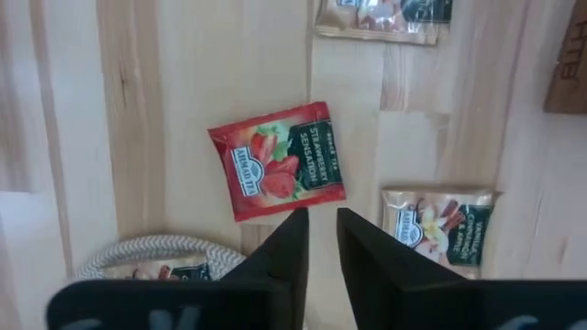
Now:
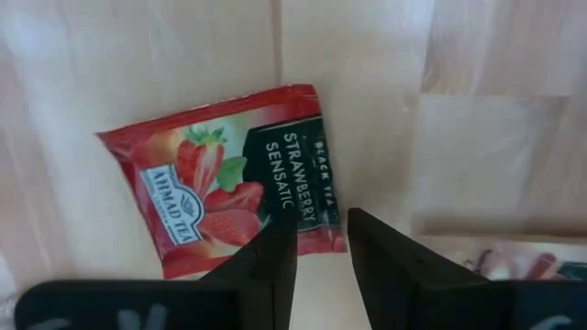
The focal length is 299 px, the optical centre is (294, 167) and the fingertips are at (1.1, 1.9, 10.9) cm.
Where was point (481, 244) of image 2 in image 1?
[417, 194]
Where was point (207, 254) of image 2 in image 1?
[262, 203]
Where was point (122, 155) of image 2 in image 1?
[220, 141]
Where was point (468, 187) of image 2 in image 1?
[407, 161]
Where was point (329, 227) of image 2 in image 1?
[335, 184]
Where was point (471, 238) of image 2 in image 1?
[412, 191]
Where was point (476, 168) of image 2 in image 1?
[410, 151]
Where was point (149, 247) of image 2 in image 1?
[227, 199]
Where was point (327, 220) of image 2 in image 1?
[334, 179]
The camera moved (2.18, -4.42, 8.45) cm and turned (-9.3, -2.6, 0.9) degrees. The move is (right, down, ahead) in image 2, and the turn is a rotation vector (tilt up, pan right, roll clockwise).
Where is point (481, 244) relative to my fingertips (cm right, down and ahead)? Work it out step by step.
Same point in image 1: (417, 194)
Lens distortion: small
Without the rotation = (417, 194) rotated by (9.3, 2.6, -0.9) degrees = (433, 143)
Shift in y = 143 - 244 = -101 px
Pixels from centre = 143 - 167 = -24 px
Depth = (focal length · move down - pixels from centre · move ahead) / shift = (299 · (-4.42) - (-24) · 8.45) / (-101) = (-1321.58 - (-202.8)) / (-101) = -1118.78 / (-101) = 11.1 cm
Right of the camera = (x - centre x) · depth / focal length = (481 - 294) · 11.1 / 299 = 6.9 cm
Down from the camera = (y - centre y) · depth / focal length = (244 - 167) · 11.1 / 299 = 2.9 cm
From the fingertips = (right, down, depth) - fingertips = (6.9, 2.9, 11.1) - (1.1, 1.9, 10.9) = (5.8, 1.0, 0.2) cm
Between the fingers? no
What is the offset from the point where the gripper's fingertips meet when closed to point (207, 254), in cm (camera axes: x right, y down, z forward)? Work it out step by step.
Same point in image 1: (262, 203)
Lens distortion: small
Without the rotation = (262, 203) rotated by (9.3, 2.6, -0.9) degrees = (276, 155)
Shift in y = 155 - 254 = -99 px
Pixels from centre = 155 - 167 = -12 px
Depth = (focal length · move down - pixels from centre · move ahead) / shift = (299 · (-4.42) - (-12) · 8.45) / (-99) = (-1321.58 - (-101.4)) / (-99) = -1220.18 / (-99) = 12.3 cm
Right of the camera = (x - centre x) · depth / focal length = (207 - 294) · 12.3 / 299 = -3.6 cm
Down from the camera = (y - centre y) · depth / focal length = (254 - 167) · 12.3 / 299 = 3.6 cm
From the fingertips = (right, down, depth) - fingertips = (-3.6, 3.6, 12.3) - (1.1, 1.9, 10.9) = (-4.7, 1.7, 1.4) cm
Between the fingers? no
